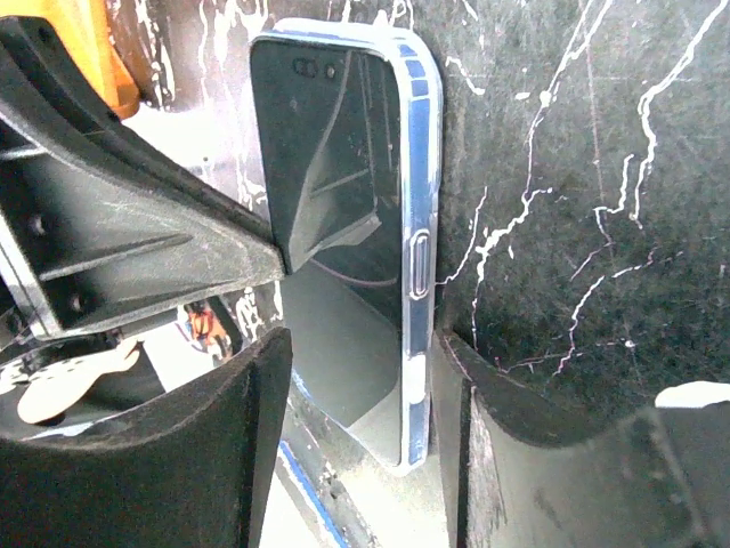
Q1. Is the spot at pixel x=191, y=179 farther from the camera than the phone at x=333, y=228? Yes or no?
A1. yes

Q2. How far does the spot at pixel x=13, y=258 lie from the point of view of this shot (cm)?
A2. The spot at pixel x=13, y=258 sits about 15.7 cm away.

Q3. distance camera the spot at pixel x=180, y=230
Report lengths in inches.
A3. I'd estimate 6.7 in.

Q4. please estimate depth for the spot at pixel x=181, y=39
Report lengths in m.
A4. Roughly 0.249 m from the viewpoint.

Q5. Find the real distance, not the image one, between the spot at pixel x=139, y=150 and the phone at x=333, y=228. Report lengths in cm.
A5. approx 8.3 cm

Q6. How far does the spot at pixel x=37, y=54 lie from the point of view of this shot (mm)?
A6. Estimated at 167 mm.

